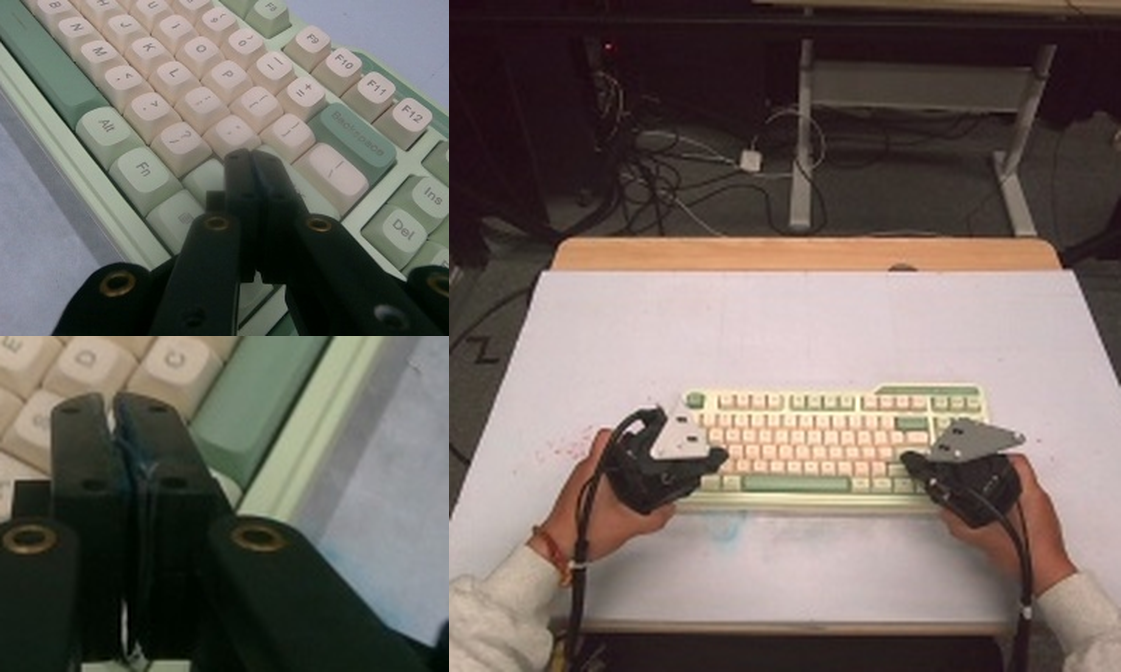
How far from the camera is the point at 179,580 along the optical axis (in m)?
0.087

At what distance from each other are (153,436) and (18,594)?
1.61 inches

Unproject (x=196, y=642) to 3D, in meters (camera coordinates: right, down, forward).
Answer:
(-0.004, 0.019, 0.088)

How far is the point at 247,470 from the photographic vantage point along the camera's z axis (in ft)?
0.466

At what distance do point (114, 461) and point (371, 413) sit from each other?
103 millimetres

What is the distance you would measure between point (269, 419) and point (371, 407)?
45mm

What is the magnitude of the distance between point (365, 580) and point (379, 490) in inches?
0.95

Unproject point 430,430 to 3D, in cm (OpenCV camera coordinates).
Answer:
(5.2, -1.9, 17.6)

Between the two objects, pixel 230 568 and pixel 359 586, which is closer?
pixel 230 568

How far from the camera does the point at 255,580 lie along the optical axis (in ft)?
0.240

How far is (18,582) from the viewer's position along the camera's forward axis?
6.6 cm

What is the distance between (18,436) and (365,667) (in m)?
0.098

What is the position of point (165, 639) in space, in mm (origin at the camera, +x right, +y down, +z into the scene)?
(-9, 20, 89)

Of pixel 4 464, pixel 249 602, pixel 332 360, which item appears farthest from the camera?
pixel 332 360

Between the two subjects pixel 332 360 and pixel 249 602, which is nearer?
pixel 249 602

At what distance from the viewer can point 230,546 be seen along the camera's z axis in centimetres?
7.9

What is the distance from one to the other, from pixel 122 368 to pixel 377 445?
7.1 cm

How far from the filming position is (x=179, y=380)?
14.3cm

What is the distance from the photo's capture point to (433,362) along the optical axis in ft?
0.602

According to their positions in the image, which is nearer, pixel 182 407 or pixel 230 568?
pixel 230 568

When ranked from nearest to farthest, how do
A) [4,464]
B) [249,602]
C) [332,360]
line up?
[249,602]
[4,464]
[332,360]

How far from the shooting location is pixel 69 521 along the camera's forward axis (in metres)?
0.081

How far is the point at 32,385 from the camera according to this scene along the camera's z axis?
0.470 ft
